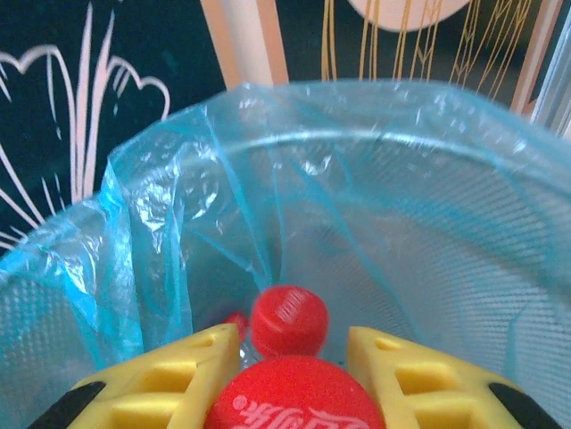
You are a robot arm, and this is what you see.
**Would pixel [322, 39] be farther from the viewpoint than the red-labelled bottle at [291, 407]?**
Yes

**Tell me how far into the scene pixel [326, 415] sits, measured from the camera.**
Approx. 61 mm

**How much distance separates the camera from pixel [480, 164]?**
Approx. 131 mm

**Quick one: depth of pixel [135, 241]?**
Approx. 167 mm

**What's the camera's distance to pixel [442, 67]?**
Approx. 313 mm

